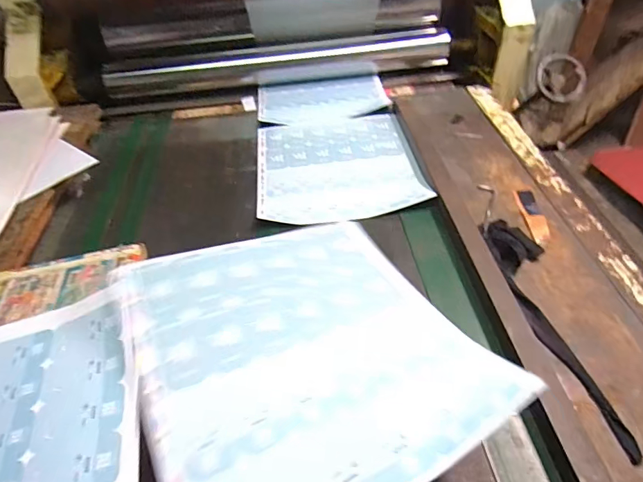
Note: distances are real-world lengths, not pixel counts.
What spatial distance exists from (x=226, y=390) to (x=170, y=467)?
9.1 centimetres

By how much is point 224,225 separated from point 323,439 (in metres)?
0.53

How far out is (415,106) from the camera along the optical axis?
1165mm

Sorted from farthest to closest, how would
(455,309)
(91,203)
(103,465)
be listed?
1. (91,203)
2. (455,309)
3. (103,465)

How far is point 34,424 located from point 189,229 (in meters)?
0.45

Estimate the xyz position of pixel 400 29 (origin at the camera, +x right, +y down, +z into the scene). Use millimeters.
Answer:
(245, -660, 1354)

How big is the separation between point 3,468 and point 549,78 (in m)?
1.34

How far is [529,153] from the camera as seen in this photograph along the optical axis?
0.99 m

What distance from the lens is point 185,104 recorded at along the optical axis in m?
1.28

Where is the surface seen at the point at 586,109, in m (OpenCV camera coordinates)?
(1.390, -0.689, 2.277)

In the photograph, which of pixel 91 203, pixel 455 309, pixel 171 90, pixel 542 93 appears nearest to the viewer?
pixel 455 309

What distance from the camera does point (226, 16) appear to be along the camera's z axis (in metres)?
1.24

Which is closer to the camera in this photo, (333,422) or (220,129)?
(333,422)

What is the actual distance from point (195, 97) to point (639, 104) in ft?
7.16

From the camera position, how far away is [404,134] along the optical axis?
1069 millimetres

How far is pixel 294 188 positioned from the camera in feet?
3.12

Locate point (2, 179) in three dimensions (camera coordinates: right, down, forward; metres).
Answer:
(-0.627, -0.121, 0.853)

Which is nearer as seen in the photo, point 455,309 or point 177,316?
point 177,316

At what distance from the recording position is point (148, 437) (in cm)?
43.4

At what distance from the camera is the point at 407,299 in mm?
580

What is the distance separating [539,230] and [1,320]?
2.864 ft

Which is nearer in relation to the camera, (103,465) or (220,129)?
(103,465)

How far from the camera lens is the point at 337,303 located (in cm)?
58.3
